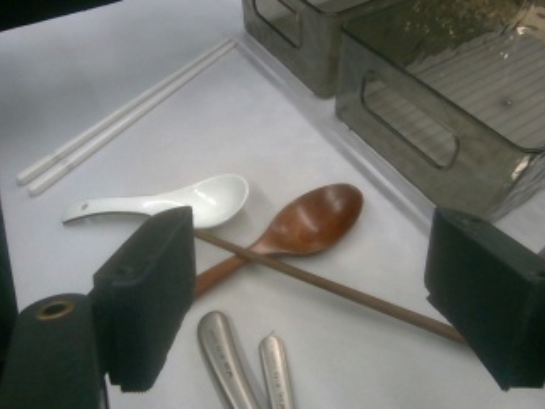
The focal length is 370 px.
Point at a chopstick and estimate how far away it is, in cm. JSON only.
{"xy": [70, 154], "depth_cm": 30.3}
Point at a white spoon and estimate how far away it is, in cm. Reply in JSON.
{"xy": [215, 196], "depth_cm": 25.1}
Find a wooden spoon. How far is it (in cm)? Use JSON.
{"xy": [314, 222], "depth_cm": 22.9}
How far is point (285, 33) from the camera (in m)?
0.326
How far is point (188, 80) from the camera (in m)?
0.352
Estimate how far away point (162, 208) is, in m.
0.249
